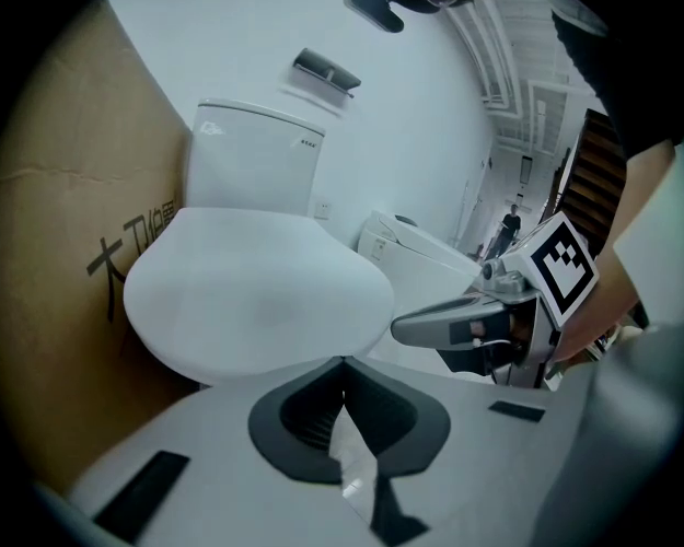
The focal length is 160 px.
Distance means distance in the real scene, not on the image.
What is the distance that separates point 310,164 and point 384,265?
1.906 feet

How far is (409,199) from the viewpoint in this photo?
1160mm

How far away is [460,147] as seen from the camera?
124.5cm

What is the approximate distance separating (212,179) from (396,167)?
1.022 m

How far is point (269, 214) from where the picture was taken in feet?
1.250

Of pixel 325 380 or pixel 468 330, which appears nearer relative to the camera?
pixel 325 380

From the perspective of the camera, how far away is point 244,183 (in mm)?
358

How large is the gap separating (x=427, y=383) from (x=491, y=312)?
8.2 centimetres

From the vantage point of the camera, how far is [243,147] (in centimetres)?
31.3

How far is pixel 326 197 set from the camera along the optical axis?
78.1 cm

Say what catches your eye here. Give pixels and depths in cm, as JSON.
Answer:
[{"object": "cistern", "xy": [256, 147], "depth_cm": 33.0}]

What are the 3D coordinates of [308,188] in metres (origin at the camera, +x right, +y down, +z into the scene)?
(-0.103, -0.259, 0.467)

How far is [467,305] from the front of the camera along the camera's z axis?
0.406ft

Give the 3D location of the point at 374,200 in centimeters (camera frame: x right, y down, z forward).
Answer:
(20.3, -45.1, 96.7)

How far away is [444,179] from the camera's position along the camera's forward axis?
1329 millimetres

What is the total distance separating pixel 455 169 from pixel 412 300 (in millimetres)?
1602

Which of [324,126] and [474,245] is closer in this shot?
[324,126]

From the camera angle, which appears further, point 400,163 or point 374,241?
point 400,163
